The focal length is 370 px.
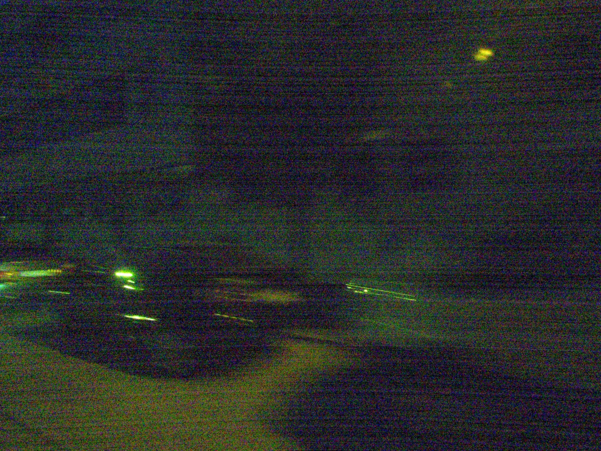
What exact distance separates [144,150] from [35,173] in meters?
7.91

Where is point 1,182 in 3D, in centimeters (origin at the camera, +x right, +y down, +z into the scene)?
(-1477, -202, 1928)

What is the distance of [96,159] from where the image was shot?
563 inches

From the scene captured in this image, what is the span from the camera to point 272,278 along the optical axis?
14.8ft

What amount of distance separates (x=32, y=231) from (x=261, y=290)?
20.4m

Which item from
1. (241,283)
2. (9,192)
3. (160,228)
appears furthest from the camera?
(9,192)

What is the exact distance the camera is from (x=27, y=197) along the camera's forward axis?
18.0 meters

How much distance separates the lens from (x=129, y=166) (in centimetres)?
1312

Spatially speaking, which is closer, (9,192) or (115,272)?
(115,272)

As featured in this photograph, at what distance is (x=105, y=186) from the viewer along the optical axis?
1433 centimetres

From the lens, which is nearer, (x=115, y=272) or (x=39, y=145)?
(x=115, y=272)

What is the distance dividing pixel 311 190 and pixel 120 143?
8.34 metres

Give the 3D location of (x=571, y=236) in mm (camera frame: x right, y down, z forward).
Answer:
(1469, 57, 1909)

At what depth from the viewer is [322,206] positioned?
9847 millimetres

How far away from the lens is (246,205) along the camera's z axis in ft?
37.3

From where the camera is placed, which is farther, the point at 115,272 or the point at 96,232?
the point at 96,232

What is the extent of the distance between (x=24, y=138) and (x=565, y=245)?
22117mm

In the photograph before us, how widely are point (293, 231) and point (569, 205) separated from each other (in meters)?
8.63

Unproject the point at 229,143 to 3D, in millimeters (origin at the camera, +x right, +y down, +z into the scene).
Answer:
(-1430, -1598, 7631)

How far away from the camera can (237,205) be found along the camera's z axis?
1157 centimetres

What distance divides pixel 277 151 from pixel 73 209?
516 inches

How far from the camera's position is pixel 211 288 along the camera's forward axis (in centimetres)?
386

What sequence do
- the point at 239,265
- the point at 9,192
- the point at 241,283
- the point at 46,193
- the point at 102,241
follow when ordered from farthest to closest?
the point at 9,192 → the point at 46,193 → the point at 102,241 → the point at 239,265 → the point at 241,283
